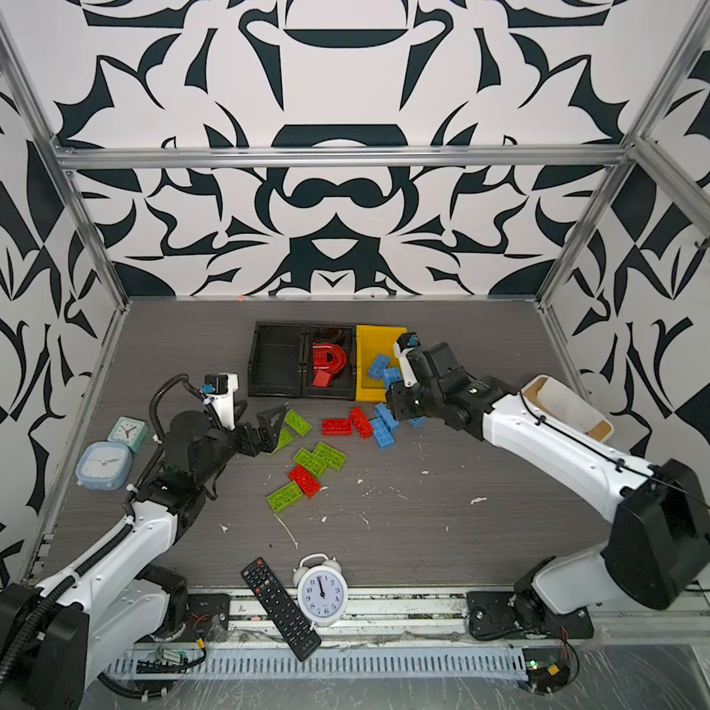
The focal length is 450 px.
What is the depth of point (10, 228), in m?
0.827
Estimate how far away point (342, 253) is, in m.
1.176
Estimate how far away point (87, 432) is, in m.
1.029
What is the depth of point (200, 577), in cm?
80.3
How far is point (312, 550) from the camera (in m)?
0.824
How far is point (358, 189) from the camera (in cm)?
103.6
